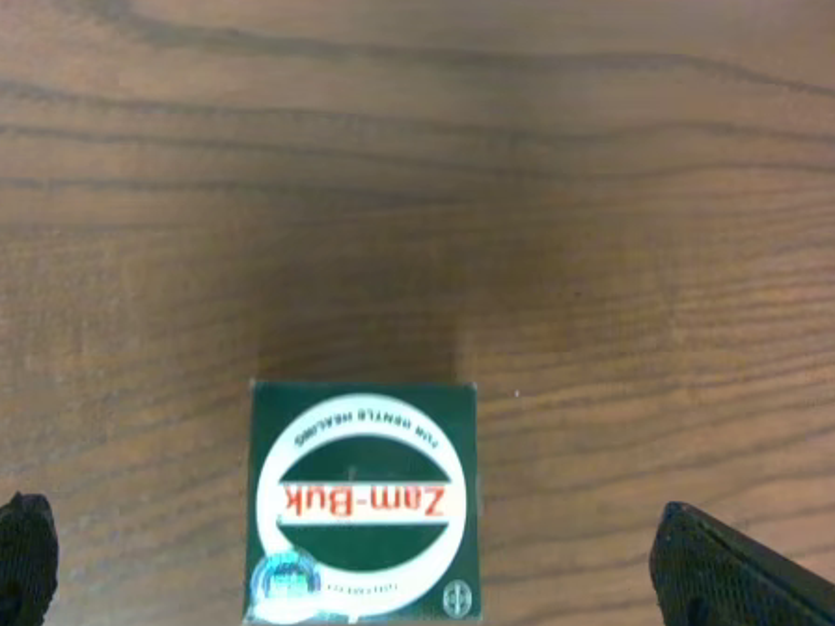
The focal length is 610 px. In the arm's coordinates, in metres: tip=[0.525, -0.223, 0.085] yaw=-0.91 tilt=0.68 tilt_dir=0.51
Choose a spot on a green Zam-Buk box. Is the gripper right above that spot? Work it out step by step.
Green Zam-Buk box: at (364, 459)
Spot straight below the gripper: (323, 521)
Offset right in the image ~ 0.010 m
Offset up in the image ~ 0.015 m
Image right, in the arm's axes = (cos(yaw), sin(yaw)) = (cos(-0.91), sin(-0.91)) = (0.614, -0.790)
Image up, in the arm's axes = (-sin(yaw), cos(yaw)) = (0.790, 0.614)
Move = offset right * image right + offset up * image up = 0.010 * (0.614, -0.790) + 0.015 * (0.790, 0.614) = (0.018, 0.001) m
New position = tip + move = (0.525, -0.223) + (0.018, 0.001) = (0.543, -0.222) m
Distance to move = sqrt(0.018**2 + 0.001**2) = 0.018 m
Lined up (within 0.02 m)? 0.018 < 0.02, so yes
